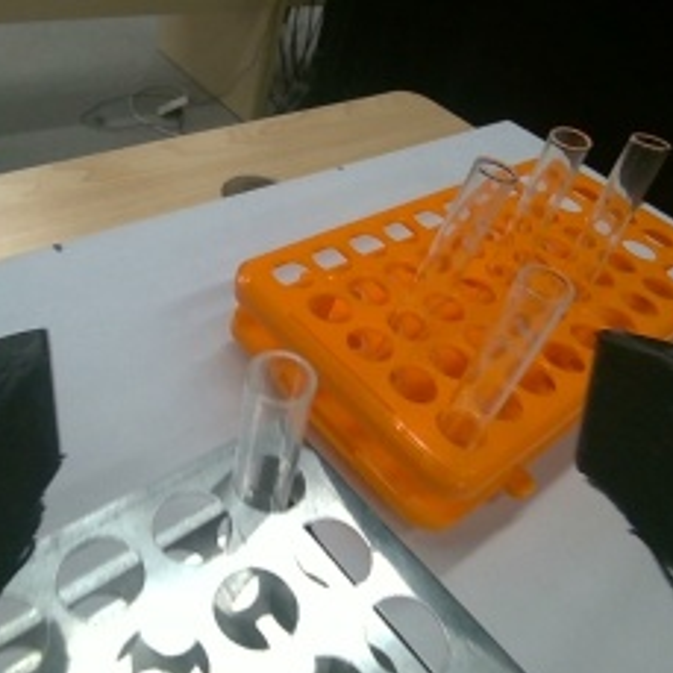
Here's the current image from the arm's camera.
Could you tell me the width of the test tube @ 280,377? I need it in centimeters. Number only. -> 1.4
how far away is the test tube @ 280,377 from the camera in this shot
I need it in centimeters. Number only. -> 13.8
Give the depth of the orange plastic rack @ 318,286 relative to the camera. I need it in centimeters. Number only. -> 25.5
